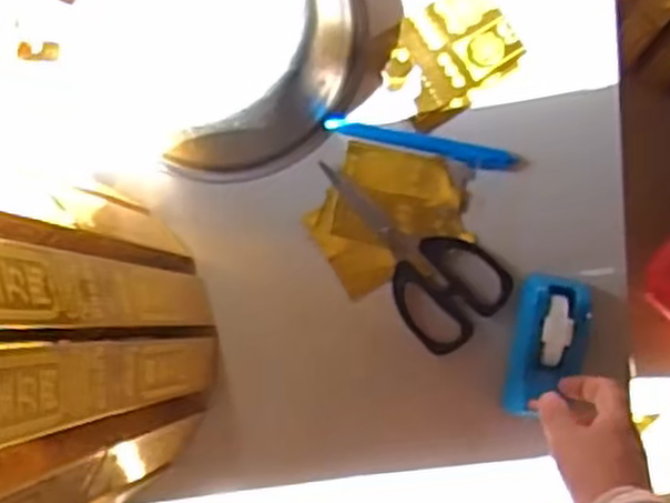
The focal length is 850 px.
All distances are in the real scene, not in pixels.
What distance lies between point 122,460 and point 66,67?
0.350 meters

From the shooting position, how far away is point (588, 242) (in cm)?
71.0

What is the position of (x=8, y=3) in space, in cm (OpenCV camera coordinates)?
(-29.1, -22.0, 76.2)

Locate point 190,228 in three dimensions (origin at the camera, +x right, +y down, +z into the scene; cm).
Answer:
(-12.6, -2.0, 74.4)

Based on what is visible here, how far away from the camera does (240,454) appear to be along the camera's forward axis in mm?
734

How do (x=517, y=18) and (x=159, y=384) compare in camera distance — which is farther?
(x=517, y=18)

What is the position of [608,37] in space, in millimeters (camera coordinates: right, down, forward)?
(225, -177, 704)

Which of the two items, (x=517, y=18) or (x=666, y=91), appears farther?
(x=666, y=91)

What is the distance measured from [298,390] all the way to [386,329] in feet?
0.305

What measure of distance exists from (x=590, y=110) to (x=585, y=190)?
2.62 inches

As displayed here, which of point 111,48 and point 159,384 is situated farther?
point 111,48

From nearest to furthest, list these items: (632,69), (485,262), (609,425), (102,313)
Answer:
(102,313) → (609,425) → (485,262) → (632,69)

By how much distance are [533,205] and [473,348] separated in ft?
0.425

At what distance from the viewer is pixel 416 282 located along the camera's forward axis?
0.716m

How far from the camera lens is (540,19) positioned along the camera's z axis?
72.2cm

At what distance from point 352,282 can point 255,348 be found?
10.1 cm

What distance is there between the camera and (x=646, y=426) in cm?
125.2

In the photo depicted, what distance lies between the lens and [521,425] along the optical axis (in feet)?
2.286

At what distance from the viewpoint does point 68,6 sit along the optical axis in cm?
75.6

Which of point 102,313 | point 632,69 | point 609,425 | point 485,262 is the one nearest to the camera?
point 102,313

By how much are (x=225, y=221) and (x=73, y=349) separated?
29.5 centimetres

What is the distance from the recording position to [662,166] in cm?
118.5

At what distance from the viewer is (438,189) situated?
0.708 m
